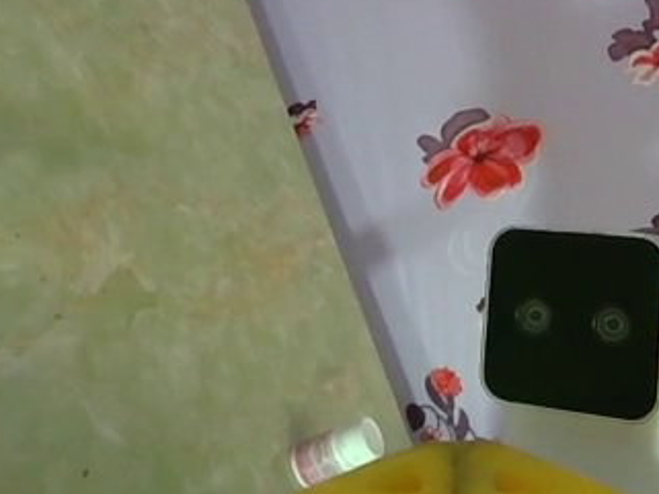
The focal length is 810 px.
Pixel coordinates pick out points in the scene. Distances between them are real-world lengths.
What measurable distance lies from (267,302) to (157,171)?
0.12 metres

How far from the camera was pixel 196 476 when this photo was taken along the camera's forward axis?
43.0 centimetres

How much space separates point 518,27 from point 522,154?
0.12 metres

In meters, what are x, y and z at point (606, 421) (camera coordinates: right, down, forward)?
(0.063, 0.040, 0.181)

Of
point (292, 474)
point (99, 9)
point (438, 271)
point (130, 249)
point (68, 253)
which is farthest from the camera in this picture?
point (438, 271)

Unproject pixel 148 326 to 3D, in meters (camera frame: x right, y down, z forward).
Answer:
(-0.093, 0.041, 0.447)

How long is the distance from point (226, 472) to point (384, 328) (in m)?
0.33

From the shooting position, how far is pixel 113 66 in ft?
1.71

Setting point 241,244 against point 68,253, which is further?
point 241,244

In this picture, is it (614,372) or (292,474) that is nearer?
(614,372)

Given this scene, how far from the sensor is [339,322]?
649 mm

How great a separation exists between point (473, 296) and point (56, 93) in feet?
1.34

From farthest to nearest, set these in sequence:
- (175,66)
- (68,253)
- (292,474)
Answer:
(175,66) → (292,474) → (68,253)

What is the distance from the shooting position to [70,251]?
0.42 meters

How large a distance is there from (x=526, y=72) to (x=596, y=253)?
57.1cm

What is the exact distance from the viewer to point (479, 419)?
722 mm

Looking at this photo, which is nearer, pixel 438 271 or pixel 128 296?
pixel 128 296

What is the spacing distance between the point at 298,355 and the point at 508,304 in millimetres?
395

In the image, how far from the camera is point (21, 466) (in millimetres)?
345

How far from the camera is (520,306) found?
186 millimetres

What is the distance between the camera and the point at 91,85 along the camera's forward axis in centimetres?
49.3

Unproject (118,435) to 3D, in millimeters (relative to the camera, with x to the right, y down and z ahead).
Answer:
(-96, 86, 397)

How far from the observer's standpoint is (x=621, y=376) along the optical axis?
0.573ft
